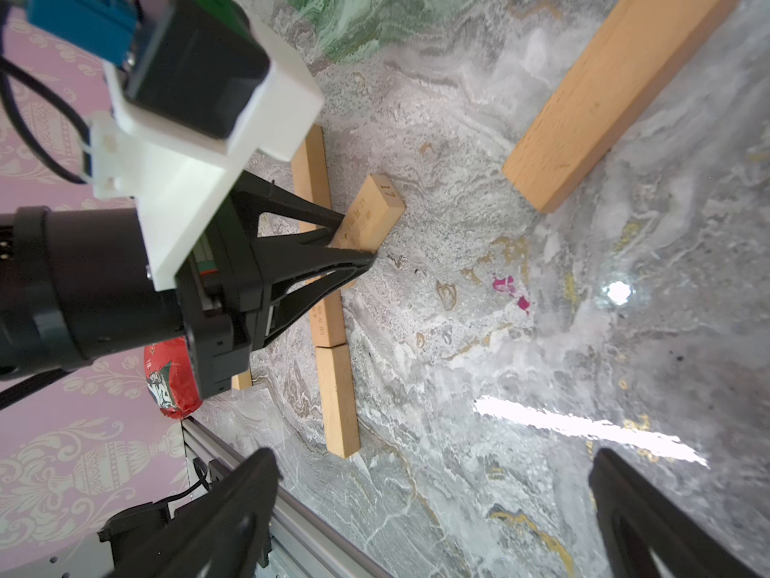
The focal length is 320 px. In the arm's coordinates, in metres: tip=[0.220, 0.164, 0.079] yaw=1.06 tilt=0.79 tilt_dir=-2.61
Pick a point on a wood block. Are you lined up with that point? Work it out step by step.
Wood block: at (245, 384)
Spot straight below the gripper: (533, 392)
Error right in the picture ≈ -0.340 m
Error up in the picture ≈ -0.086 m (measured parallel to the ground, though from here the point appears above the landing spot)
Picture right, in the arm's axes = (cos(yaw), sin(yaw)) = (cos(1.06), sin(1.06)) = (0.489, 0.872)
Picture up, in the arm's axes = (-sin(yaw), cos(yaw)) = (-0.872, 0.489)
Move = error right × picture right + error up × picture up = -0.340 × (0.489, 0.872) + (-0.086) × (-0.872, 0.489) = (-0.091, -0.339) m
Goal = tip + move = (0.220, 0.164) + (-0.091, -0.339) = (0.129, -0.175) m
Distance to move = √((-0.091)² + (-0.339)²) = 0.351 m
Lined up (within 0.02 m)? 0.351 ≥ 0.02, so no
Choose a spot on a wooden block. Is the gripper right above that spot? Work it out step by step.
Wooden block: at (649, 37)
Spot straight below the gripper: (533, 392)
Error right in the picture ≈ 0.040 m
Error up in the picture ≈ 0.119 m
Picture right, in the arm's axes = (cos(yaw), sin(yaw)) = (cos(1.06), sin(1.06)) = (0.489, 0.872)
Picture up, in the arm's axes = (-sin(yaw), cos(yaw)) = (-0.872, 0.489)
Move = error right × picture right + error up × picture up = 0.040 × (0.489, 0.872) + 0.119 × (-0.872, 0.489) = (-0.084, 0.093) m
Goal = tip + move = (0.220, 0.164) + (-0.084, 0.093) = (0.136, 0.257) m
Distance to move = √((-0.084)² + 0.093²) = 0.125 m
Lined up (within 0.02 m)? 0.125 ≥ 0.02, so no
